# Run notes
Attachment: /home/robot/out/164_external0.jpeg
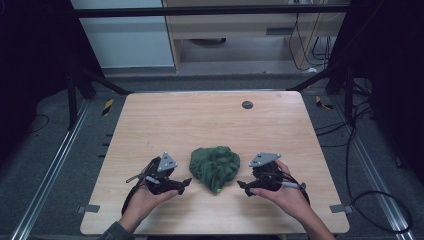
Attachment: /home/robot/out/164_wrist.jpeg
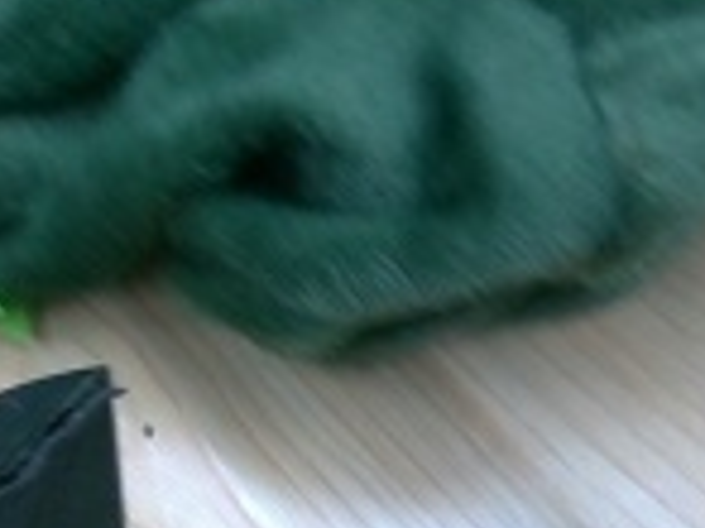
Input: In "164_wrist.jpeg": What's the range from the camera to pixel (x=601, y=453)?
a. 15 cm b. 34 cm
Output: a
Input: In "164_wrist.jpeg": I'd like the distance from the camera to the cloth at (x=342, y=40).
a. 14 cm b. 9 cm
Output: a
